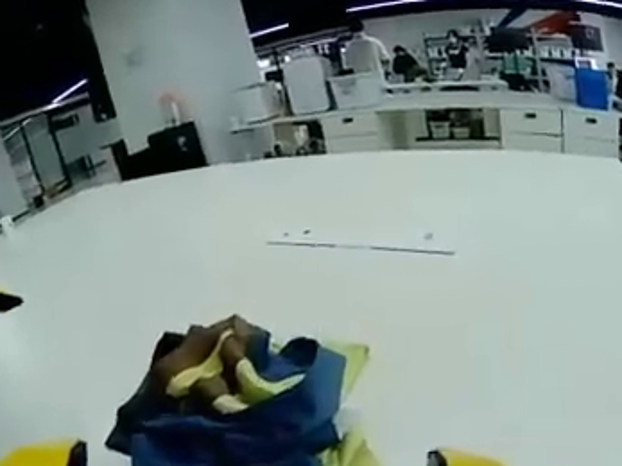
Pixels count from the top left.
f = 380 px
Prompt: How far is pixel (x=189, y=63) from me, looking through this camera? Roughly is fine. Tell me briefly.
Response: Around 100 inches.

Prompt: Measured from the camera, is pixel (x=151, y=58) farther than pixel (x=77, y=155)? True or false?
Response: False

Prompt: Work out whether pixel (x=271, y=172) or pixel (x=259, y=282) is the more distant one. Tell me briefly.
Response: The more distant is pixel (x=271, y=172).

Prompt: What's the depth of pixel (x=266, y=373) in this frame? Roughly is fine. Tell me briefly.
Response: Looks like 10 inches.

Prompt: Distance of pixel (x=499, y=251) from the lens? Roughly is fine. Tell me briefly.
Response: Pixel (x=499, y=251) sits about 19 inches away.

